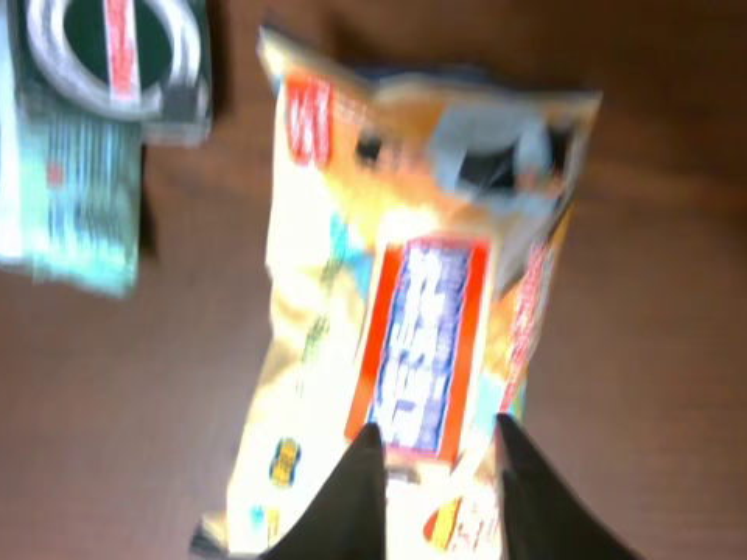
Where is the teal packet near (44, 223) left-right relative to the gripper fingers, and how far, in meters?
Laterally, the teal packet near (44, 223) lies away from the gripper tips by 0.144 m left.
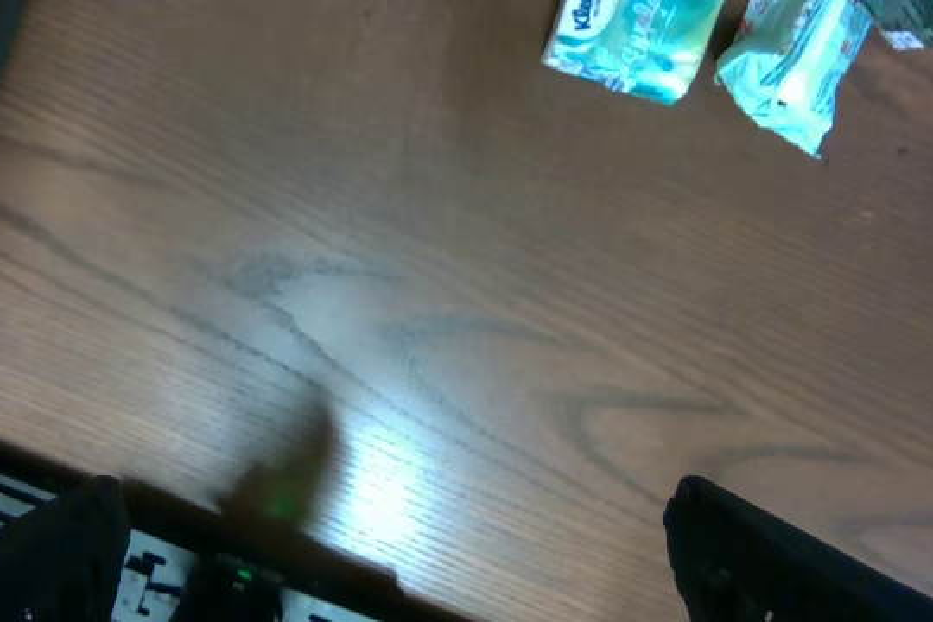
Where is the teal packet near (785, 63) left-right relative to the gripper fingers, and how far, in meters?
Laterally, the teal packet near (785, 63) lies away from the gripper tips by 0.183 m right.
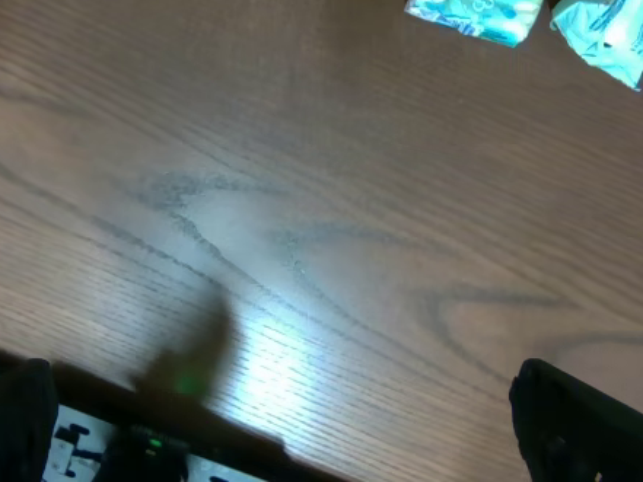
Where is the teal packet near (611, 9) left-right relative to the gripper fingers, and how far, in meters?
Laterally, the teal packet near (611, 9) lies away from the gripper tips by 0.183 m right.
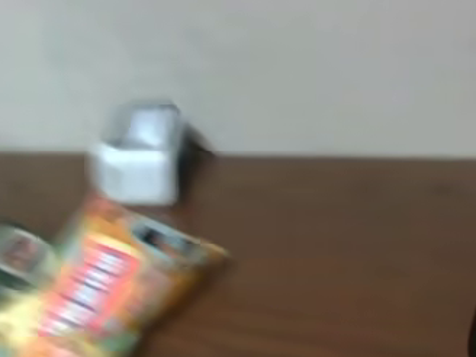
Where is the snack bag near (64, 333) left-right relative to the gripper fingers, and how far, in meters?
Laterally, the snack bag near (64, 333) lies away from the gripper tips by 0.102 m left.
